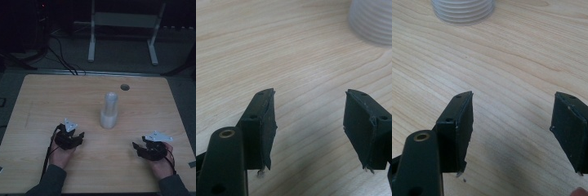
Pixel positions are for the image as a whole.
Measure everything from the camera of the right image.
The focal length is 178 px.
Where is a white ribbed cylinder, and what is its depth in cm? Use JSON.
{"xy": [463, 10], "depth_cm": 17.8}
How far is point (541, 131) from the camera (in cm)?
12.7
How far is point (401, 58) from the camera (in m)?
0.16
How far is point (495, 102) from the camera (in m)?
0.14
